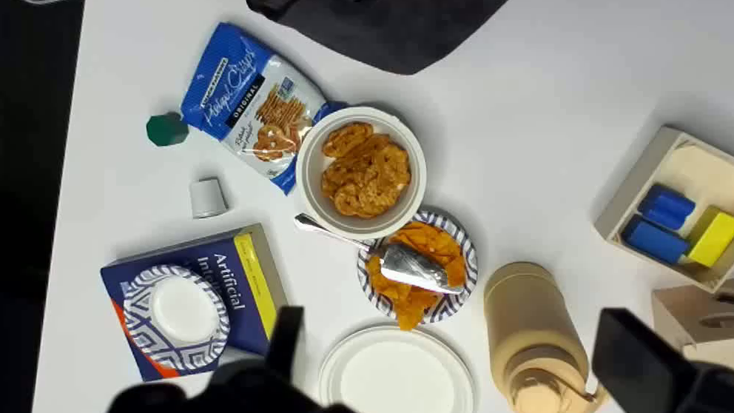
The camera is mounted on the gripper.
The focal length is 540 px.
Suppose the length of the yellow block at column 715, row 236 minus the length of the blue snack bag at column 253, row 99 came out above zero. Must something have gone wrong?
Yes.
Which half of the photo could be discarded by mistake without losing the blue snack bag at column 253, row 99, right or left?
Right.
